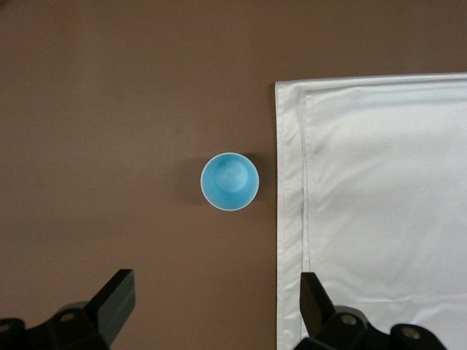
In order to be centred horizontally, the cloth at [372, 147] would have to be shifted to the left.
For the cloth at [372, 147] to get to the blue cup at [229, 175], it must be dragged across the image to the left.
Gripper direction (vertical, image) to get away from the blue cup at [229, 175]: down.
